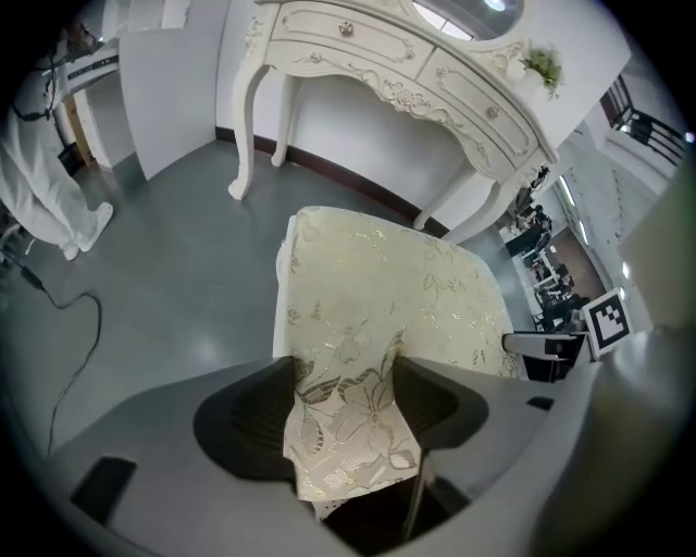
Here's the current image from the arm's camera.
How far from the camera would you say the surface at [336, 145] is?
Answer:
The distance between the lens and the surface at [336, 145] is 78 cm.
What's the camera's distance to the surface at [388, 196]?
Answer:
From the viewpoint of this photo, the surface at [388, 196] is 96 cm away.
Let me know the depth of the surface at [286, 197].
Answer:
The distance between the lens and the surface at [286, 197] is 76 cm.
Which of the surface at [427, 155] and the surface at [226, 311] is at the front, depth-wise?
Answer:
Comparing how far the surface at [427, 155] and the surface at [226, 311] are from the camera, the nearer is the surface at [226, 311].
Estimate the camera's range to the surface at [444, 158].
Answer:
The surface at [444, 158] is at a depth of 69 cm.
Give me the range from the camera to the surface at [396, 194].
Answer:
The scene depth at the surface at [396, 194] is 94 cm.
distance the surface at [336, 145] and the surface at [226, 311]
Answer:
The surface at [336, 145] and the surface at [226, 311] are 98 cm apart.
